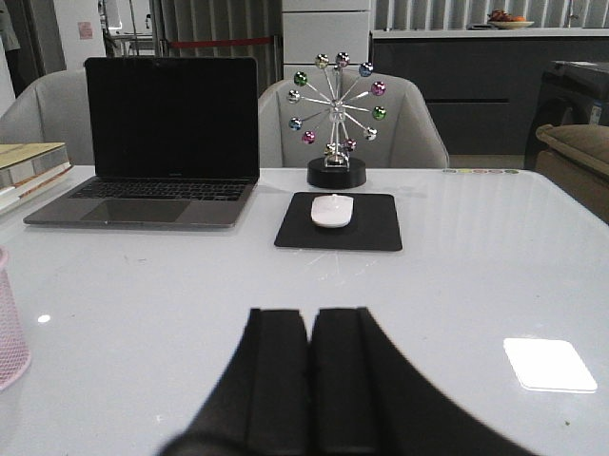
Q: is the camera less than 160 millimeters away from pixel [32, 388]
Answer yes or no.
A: no
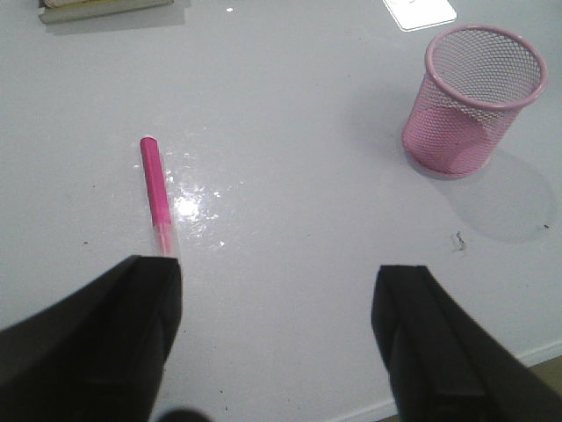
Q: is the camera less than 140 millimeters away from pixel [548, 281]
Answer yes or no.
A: no
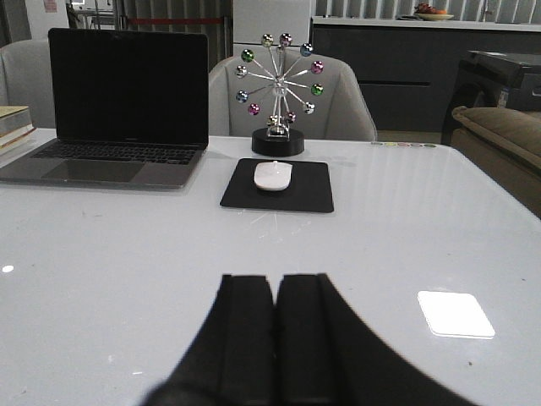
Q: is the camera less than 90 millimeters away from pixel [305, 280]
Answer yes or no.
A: no
